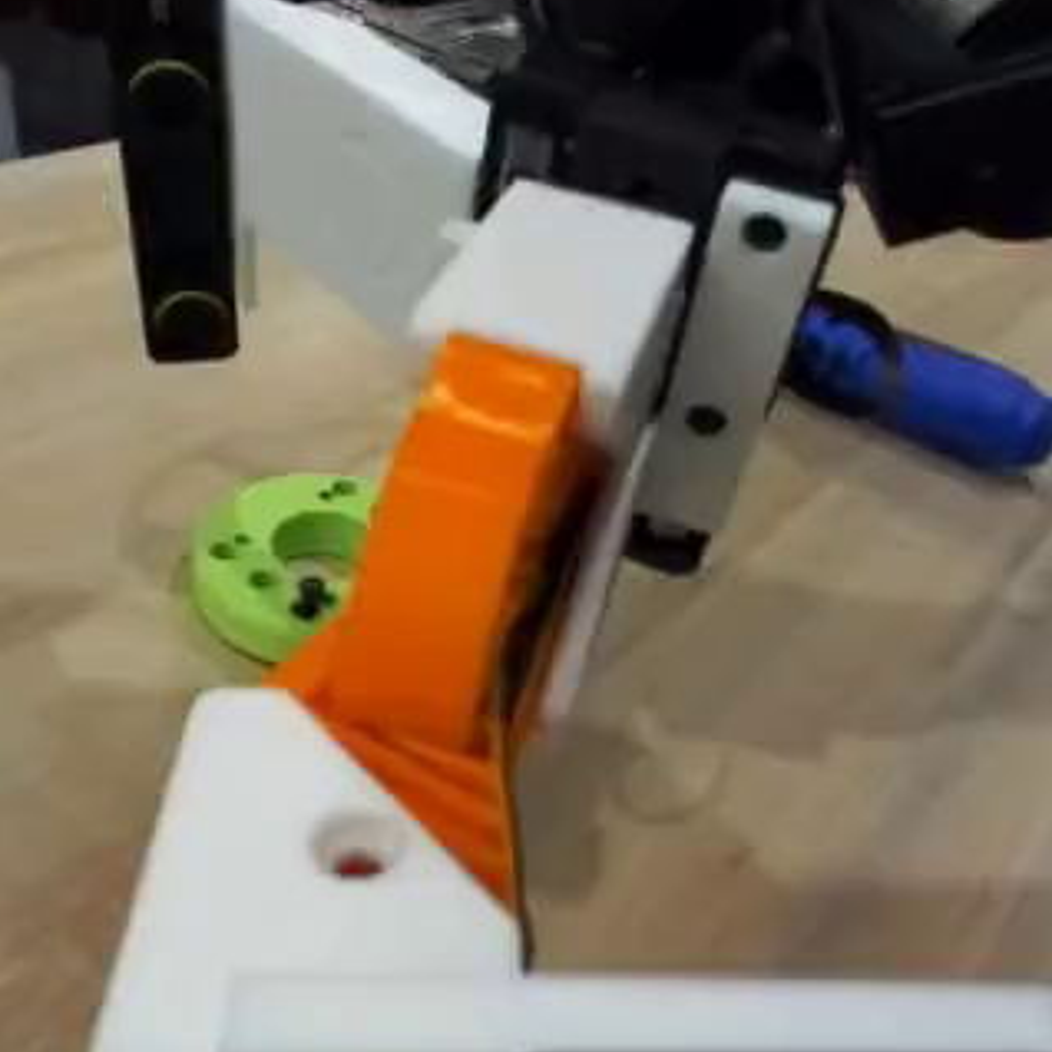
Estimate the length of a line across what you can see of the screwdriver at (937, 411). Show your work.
Physical size ≈ 4.6 cm
Edge pixels: (922, 445), (963, 355)
Size in the image = √((963 - 922)² + (445 - 355)²) = 99 px
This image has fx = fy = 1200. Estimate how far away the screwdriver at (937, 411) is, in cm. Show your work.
Distance = focal length × physical size / size in the image = 1200 × 4.6 / 99 = 55.8 cm
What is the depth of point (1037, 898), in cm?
37.2
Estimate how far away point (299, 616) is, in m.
0.381
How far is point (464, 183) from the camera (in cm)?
23.7
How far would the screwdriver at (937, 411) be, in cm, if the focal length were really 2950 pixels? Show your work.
Distance = focal length × physical size / size in the image = 2950 × 4.6 / 99 = 137.1 cm
